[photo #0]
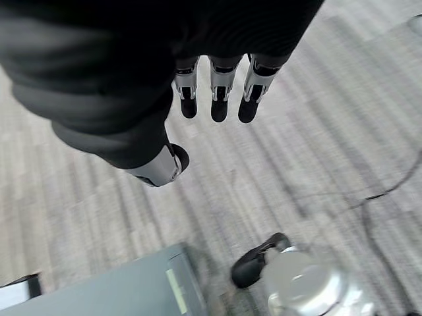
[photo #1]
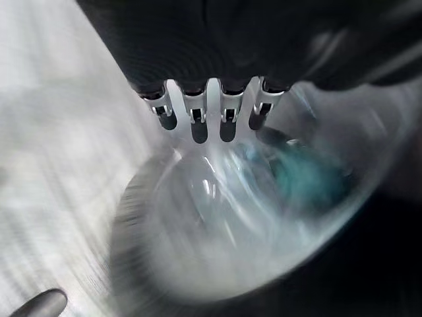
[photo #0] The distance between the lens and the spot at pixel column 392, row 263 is 49.6 cm.
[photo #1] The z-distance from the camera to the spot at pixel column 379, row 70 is 8.0 cm.
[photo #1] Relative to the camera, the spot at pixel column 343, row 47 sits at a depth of 7.0 cm.
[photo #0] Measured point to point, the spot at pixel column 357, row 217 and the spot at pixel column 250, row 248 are 28.5 cm apart.
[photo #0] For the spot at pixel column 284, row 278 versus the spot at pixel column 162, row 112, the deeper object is the spot at pixel column 284, row 278.
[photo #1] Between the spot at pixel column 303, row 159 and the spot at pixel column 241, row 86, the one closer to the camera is the spot at pixel column 241, row 86.
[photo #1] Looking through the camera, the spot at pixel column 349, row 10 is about 6.5 cm away.
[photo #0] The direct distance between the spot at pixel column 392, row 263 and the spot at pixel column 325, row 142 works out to 33.7 cm.
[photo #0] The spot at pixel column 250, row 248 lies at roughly 56.5 cm from the camera.
